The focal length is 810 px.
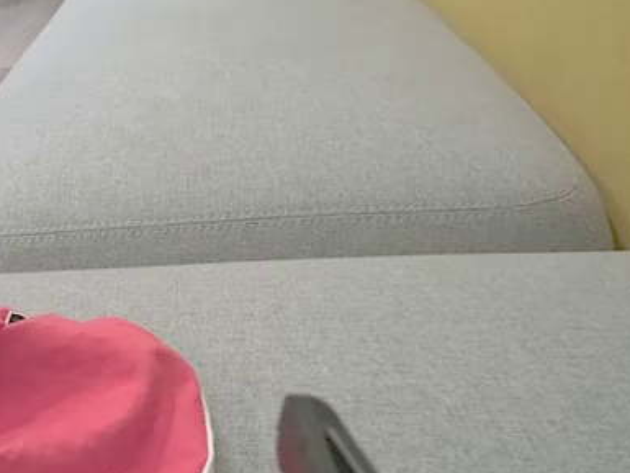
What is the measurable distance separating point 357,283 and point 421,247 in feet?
0.62

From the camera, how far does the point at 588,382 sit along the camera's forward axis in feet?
1.18

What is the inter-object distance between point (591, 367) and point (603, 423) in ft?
0.13

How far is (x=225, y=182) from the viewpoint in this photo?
63.8cm

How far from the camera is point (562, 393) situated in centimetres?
35.2

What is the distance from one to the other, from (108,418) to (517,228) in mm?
441

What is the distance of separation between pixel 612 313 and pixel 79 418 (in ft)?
0.89

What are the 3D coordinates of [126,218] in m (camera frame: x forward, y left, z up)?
(0.611, 0.141, 0.015)

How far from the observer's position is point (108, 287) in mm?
443

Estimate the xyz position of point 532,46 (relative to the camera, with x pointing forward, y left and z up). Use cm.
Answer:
(90.4, -20.3, 18.0)

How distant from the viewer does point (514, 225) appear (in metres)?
0.64

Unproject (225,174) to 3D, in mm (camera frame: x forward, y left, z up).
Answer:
(645, 70, 48)

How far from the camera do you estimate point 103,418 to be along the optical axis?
258 mm

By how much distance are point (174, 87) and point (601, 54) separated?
354 mm

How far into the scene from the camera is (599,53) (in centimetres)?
75.5

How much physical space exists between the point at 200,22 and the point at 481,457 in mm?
796

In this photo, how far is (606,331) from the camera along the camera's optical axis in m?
0.40

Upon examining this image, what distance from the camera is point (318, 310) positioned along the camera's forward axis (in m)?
0.41
